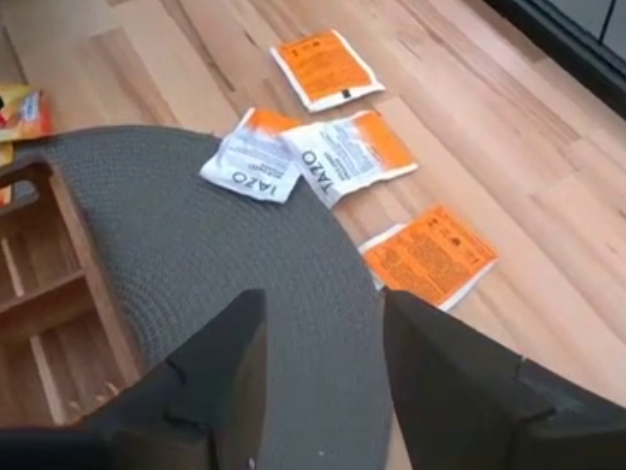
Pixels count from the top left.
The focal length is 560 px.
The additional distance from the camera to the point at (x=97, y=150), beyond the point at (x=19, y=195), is 56mm.
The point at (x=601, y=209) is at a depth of 388mm.
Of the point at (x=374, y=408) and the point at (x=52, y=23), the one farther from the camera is the point at (x=52, y=23).
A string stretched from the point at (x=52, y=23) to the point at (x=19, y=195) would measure 217mm.
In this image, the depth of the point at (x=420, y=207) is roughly 387mm.
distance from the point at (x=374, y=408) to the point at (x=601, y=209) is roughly 211mm
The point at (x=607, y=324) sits 345mm from the camera.
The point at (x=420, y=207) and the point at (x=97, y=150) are 240mm apart.
